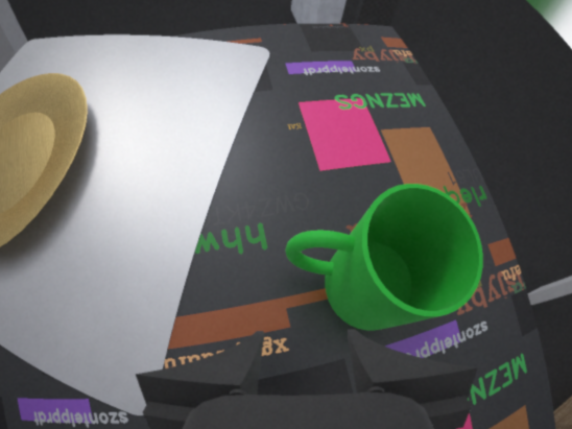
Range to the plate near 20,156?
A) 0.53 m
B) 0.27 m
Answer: B
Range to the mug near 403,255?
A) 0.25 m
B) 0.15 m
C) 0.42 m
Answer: A
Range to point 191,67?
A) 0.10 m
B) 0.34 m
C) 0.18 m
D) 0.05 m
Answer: B
